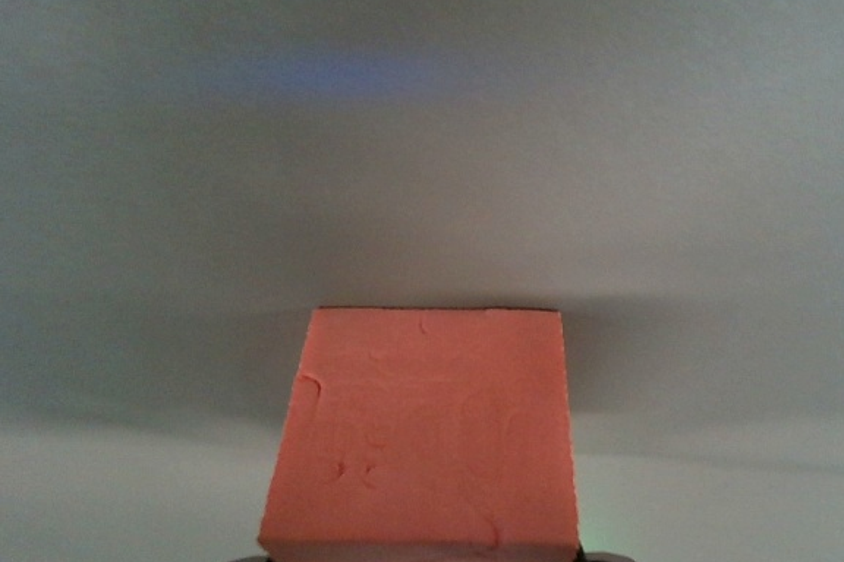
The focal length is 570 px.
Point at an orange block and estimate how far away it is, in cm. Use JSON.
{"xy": [421, 501], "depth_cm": 10.8}
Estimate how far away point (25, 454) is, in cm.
20.8
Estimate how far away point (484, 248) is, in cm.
12.5
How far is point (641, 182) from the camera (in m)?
0.111
